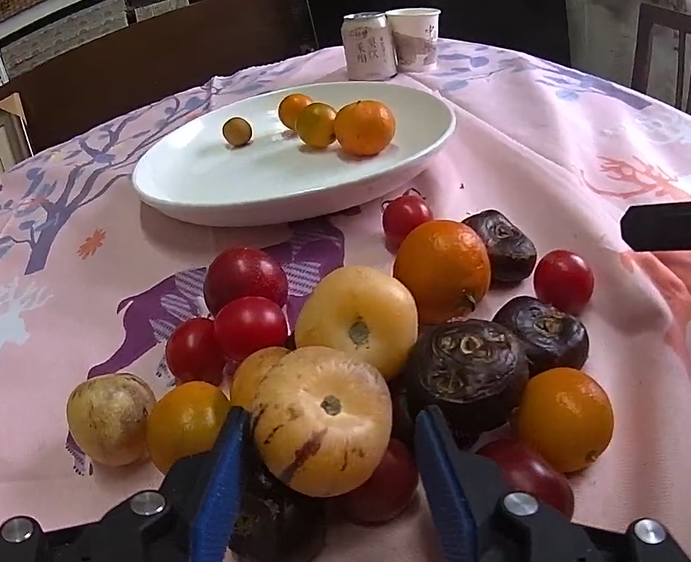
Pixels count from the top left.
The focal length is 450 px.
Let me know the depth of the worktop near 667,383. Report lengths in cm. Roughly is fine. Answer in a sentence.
From where the picture was taken, the worktop near 667,383 is about 14 centimetres away.
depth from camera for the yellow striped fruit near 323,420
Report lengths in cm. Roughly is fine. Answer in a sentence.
The z-distance from the camera to the yellow striped fruit near 323,420 is 11 centimetres.
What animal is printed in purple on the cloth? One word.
Deer
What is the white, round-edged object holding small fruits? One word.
Plate
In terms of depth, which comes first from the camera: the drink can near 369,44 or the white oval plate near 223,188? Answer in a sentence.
From the camera's viewpoint, the closer of the drink can near 369,44 and the white oval plate near 223,188 is the white oval plate.
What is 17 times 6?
It's 102
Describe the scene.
A gripper is over a pile of mixed produce, including red, orange, pale yellow and dark brown pieces, on a pink printed cloth. Behind the pile is a white dish with four small orange or greenish fruits. A can and a cup stand at the far side of the table.
